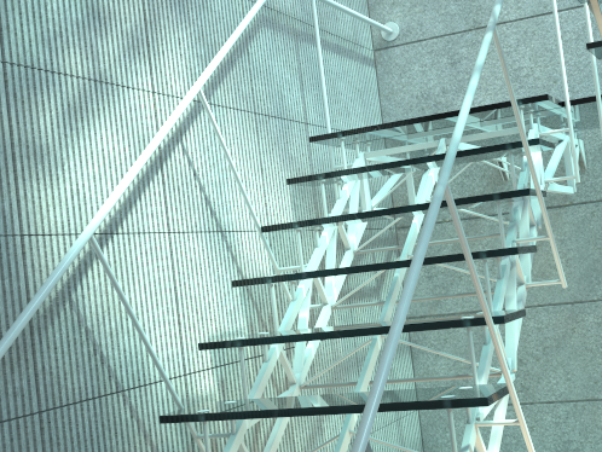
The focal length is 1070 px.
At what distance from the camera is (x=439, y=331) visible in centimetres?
473

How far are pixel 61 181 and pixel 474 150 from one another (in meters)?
1.32

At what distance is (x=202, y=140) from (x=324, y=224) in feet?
1.49

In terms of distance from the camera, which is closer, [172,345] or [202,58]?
[172,345]

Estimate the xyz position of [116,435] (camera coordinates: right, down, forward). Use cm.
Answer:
(-46, 52, 266)

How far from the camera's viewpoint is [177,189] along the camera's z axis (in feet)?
10.1

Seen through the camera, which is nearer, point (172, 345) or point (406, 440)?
point (172, 345)

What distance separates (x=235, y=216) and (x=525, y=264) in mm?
906

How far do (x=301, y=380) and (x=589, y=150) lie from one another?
1.91 metres

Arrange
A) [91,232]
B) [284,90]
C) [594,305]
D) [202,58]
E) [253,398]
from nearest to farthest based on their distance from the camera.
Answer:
[91,232] → [253,398] → [202,58] → [284,90] → [594,305]

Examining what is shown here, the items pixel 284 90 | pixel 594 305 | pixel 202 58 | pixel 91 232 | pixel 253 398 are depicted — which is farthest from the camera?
pixel 594 305

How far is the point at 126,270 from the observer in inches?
110

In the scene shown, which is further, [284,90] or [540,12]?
[540,12]

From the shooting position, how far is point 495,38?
109 inches

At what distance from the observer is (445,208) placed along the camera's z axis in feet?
10.4

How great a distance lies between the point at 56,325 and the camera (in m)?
2.49

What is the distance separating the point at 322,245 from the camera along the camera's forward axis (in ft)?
11.3

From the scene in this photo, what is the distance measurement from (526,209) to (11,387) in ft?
5.58

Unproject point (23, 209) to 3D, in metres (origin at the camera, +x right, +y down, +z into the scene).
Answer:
(-0.64, -0.04, 2.44)

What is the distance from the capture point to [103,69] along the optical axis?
281cm

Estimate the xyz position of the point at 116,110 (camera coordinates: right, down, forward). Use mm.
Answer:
(-494, -309, 2847)

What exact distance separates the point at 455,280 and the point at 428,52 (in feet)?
3.31

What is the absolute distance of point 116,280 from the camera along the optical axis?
2.58 m
